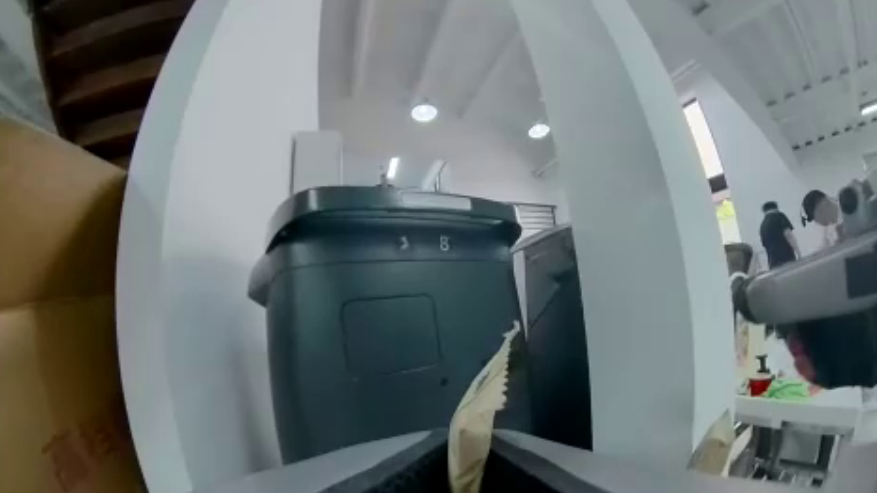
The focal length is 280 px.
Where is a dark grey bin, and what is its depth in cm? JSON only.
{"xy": [386, 292], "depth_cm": 46.6}
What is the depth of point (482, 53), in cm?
435.1
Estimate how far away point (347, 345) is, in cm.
42.7
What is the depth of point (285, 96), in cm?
106.4
